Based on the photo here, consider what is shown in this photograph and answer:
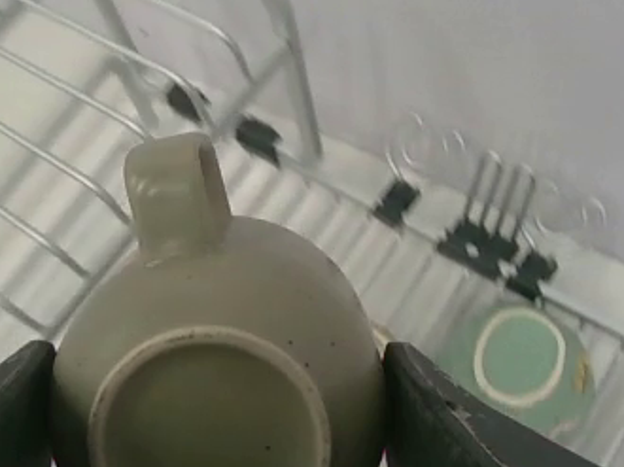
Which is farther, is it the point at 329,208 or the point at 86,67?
the point at 86,67

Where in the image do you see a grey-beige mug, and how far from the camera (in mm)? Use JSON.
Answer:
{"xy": [203, 362], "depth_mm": 113}

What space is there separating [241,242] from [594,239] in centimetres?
40.5

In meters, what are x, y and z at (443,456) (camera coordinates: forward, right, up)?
(0.102, 0.018, -0.030)

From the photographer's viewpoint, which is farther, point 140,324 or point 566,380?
point 566,380

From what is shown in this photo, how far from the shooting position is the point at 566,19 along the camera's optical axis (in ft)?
1.144

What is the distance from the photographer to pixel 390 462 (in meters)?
0.135

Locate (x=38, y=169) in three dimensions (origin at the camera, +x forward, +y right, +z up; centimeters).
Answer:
(59.1, -22.4, 5.3)

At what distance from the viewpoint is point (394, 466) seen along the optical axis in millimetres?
133

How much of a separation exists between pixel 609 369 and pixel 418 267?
0.133m

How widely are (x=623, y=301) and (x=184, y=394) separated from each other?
16.94 inches

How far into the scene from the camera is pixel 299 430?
0.371 ft

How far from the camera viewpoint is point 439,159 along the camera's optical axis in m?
0.474

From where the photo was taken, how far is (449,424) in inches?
3.97

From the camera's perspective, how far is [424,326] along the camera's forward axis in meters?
0.494

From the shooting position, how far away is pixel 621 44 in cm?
34.4

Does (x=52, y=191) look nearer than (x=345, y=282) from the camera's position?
No

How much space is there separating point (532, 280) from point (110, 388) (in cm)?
35.3
